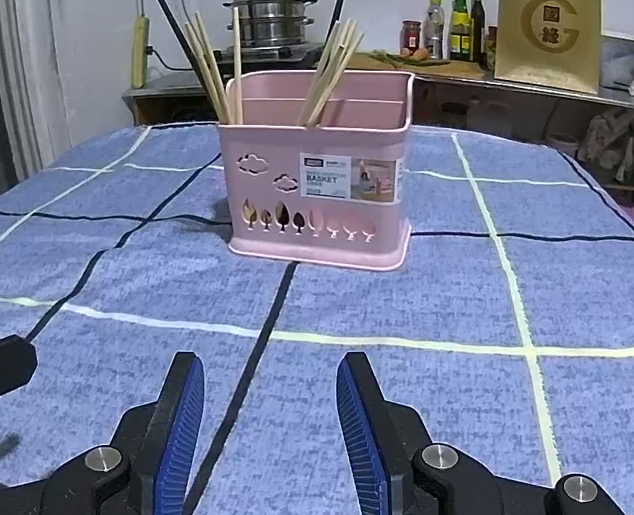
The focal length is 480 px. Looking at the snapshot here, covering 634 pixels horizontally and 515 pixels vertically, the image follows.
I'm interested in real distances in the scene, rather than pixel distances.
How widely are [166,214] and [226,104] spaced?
6.63 inches

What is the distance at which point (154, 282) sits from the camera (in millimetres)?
358

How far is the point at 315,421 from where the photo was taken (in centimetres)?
23.9

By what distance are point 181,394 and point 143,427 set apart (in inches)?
0.51

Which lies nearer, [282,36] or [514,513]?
[514,513]

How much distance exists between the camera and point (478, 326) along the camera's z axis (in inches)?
11.86

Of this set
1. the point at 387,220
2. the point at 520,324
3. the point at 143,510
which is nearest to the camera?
the point at 143,510

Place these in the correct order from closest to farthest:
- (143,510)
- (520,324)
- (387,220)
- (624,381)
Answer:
(143,510) → (624,381) → (520,324) → (387,220)

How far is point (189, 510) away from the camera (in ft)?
0.619

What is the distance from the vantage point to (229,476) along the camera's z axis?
0.680ft

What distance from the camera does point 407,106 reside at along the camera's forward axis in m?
0.340

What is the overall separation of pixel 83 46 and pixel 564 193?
1.289 m

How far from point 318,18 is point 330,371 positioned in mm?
1635

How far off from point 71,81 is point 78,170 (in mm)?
761

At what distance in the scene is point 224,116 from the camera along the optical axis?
35.1 cm

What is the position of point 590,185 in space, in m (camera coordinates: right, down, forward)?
(0.346, -0.087, 0.527)

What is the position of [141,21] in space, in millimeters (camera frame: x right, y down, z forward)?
(-549, -764, 1331)

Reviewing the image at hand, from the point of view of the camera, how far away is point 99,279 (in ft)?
1.167

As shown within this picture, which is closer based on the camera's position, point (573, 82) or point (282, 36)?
point (573, 82)

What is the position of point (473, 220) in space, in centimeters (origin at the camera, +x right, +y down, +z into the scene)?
(15.1, -3.5, 44.4)

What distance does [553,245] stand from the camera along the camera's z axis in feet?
1.276

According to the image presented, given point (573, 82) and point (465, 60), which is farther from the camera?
point (465, 60)

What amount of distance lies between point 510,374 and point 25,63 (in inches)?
53.53
